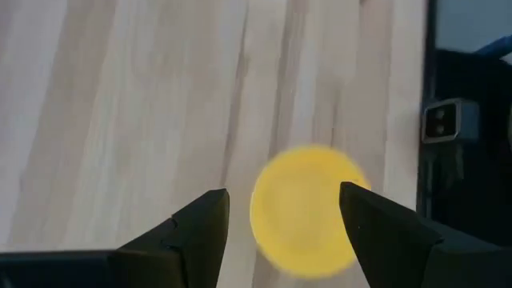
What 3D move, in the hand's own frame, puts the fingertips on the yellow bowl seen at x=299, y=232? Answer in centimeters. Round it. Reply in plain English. Estimate: 3 centimetres to the right, 13 centimetres down and 13 centimetres forward.
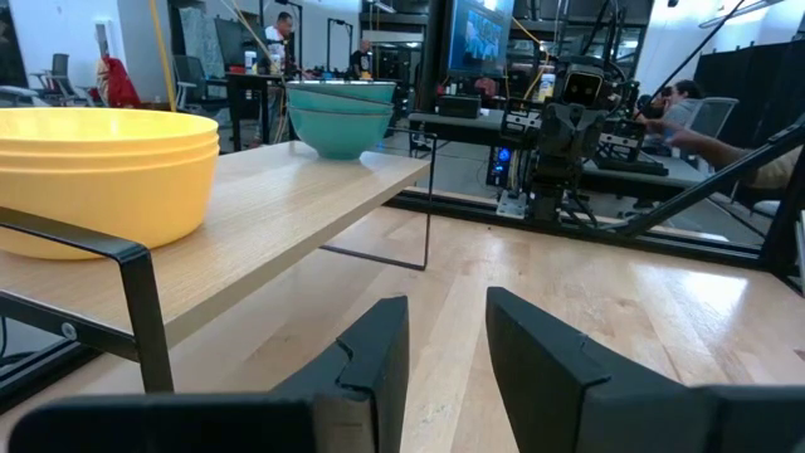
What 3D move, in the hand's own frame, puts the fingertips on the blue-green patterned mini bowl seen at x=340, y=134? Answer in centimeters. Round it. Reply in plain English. Estimate: 8 centimetres to the left, 0 centimetres up and 35 centimetres forward.
